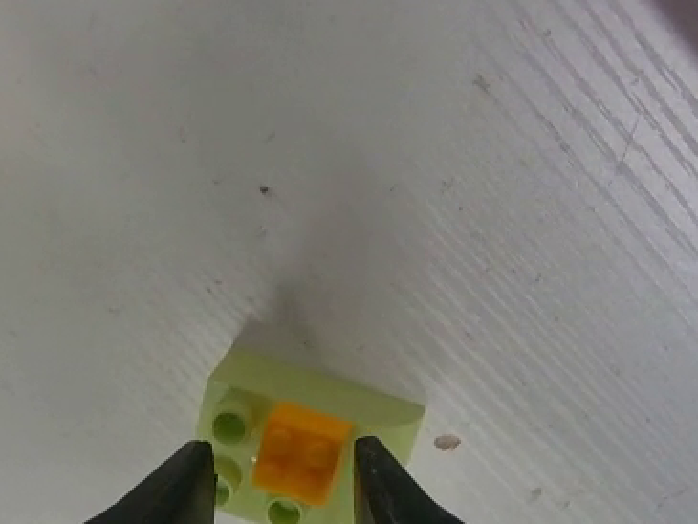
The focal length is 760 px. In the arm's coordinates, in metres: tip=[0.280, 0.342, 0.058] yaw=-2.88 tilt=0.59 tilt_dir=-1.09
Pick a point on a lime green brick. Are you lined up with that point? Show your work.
Lime green brick: pixel (249, 381)
Spot straight below the gripper: (286, 448)
Gap right in the picture ≈ -0.010 m
Gap up in the picture ≈ 0.010 m
Picture right, in the arm's axes = (cos(yaw), sin(yaw)) = (cos(-2.88), sin(-2.88)) = (-0.966, -0.259)
Picture up, in the arm's axes = (-sin(yaw), cos(yaw)) = (0.259, -0.966)
Move = gap right × picture right + gap up × picture up = -0.010 × (-0.966, -0.259) + 0.010 × (0.259, -0.966) = (0.012, -0.007) m
New position = tip + move = (0.280, 0.342) + (0.012, -0.007) = (0.292, 0.335) m
Length of the move = √(0.012² + (-0.007)²) = 0.014 m
Lined up (within 0.02 m)? 0.014 < 0.02, so yes
